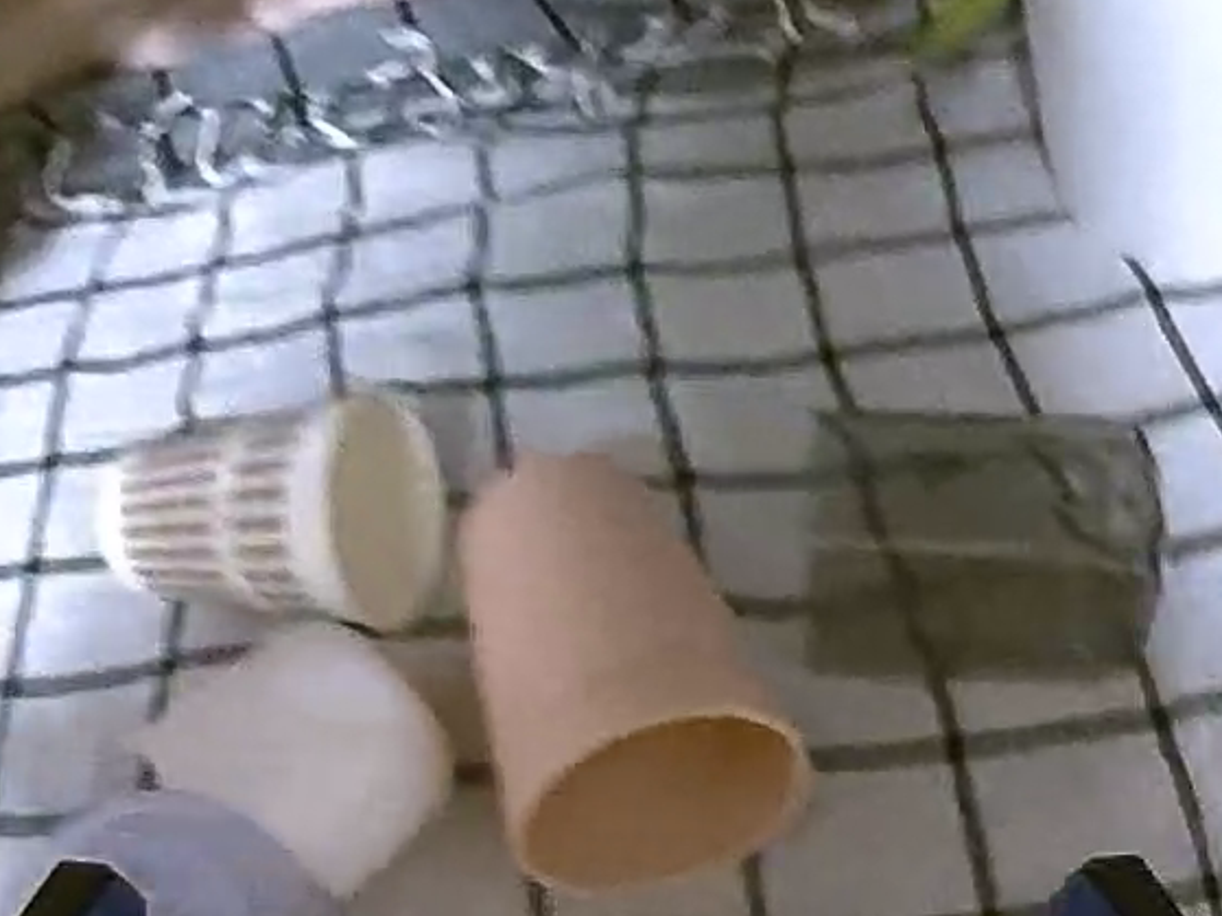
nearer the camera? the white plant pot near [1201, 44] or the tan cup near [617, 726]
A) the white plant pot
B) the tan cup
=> B
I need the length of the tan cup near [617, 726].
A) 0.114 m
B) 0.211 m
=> A
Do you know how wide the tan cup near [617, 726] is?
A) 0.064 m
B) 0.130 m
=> A
